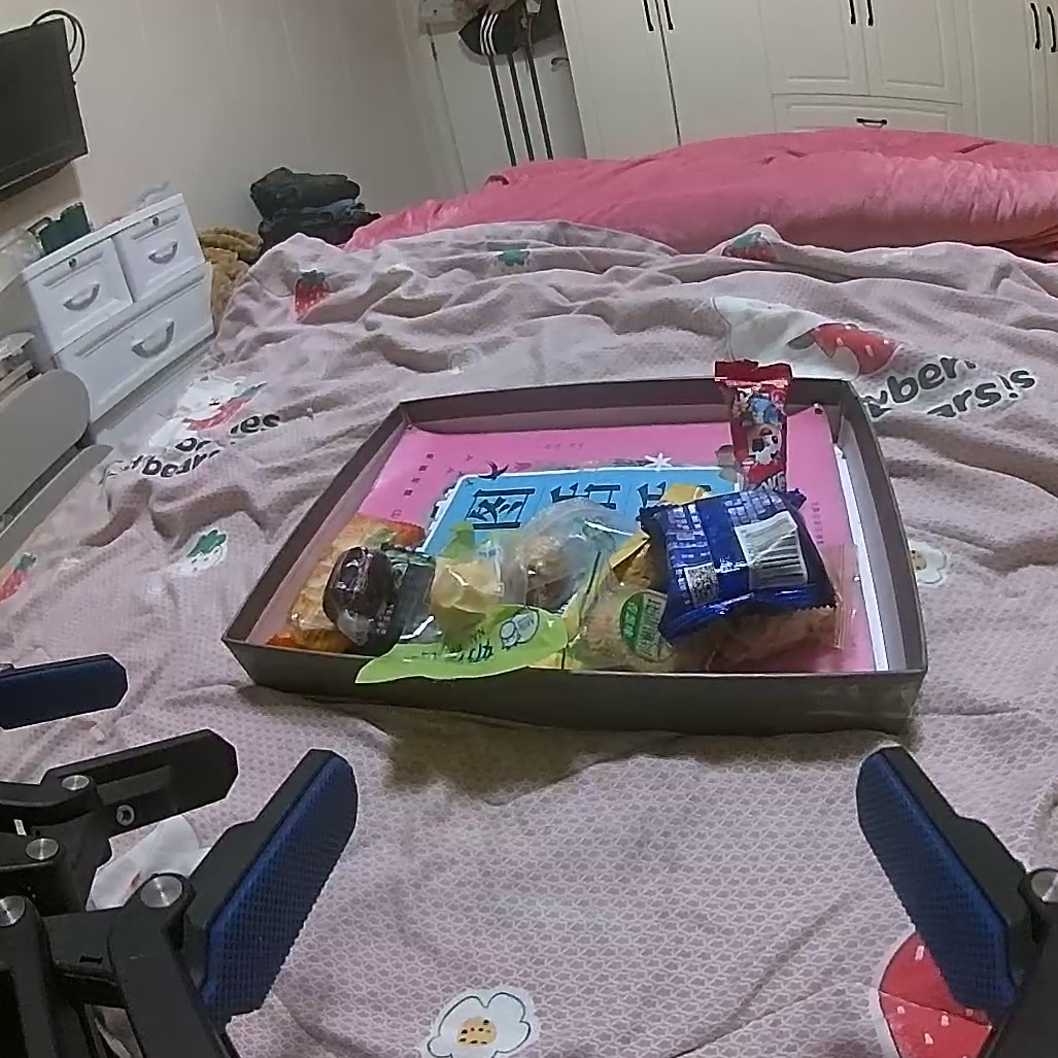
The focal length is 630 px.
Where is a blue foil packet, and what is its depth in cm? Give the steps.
Location: (735, 553)
Edge pixels: (667, 573), (812, 540)
Size in the image = sqrt((812 - 667)**2 + (573 - 540)**2) = 149 px
True size ~ 5.2 cm
Depth = focal length * true size / size in the image = 630 * 5.2 / 149 = 22.0 cm
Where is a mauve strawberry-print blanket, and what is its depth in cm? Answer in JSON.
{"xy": [575, 958], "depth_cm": 17.1}
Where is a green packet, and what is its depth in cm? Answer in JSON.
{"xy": [512, 637], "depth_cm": 23.0}
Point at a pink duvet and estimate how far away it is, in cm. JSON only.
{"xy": [832, 200], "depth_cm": 63.3}
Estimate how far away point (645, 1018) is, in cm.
15.2
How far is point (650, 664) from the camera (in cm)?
22.2
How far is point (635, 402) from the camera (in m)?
0.393
